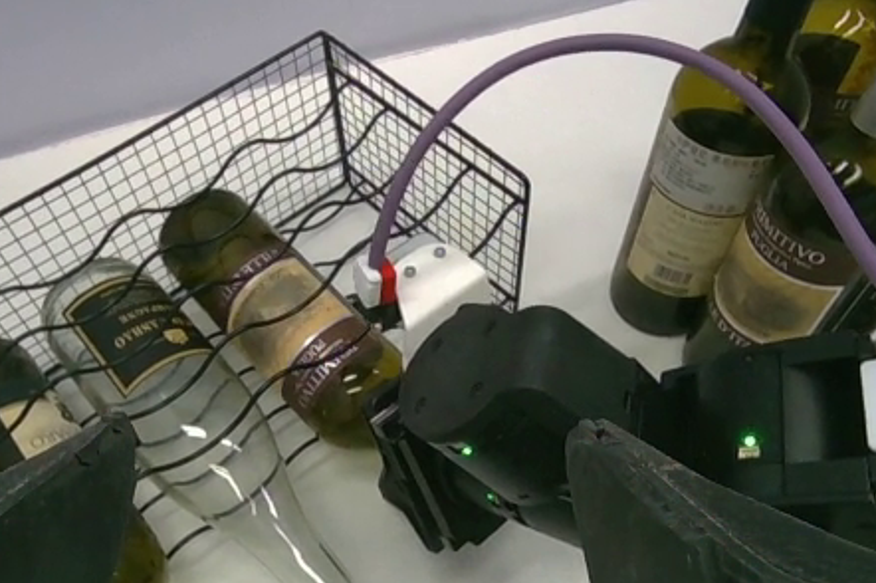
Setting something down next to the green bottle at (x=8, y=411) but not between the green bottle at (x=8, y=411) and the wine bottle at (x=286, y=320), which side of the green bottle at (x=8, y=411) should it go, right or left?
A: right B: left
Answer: B
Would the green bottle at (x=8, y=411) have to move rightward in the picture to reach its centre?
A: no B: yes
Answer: B
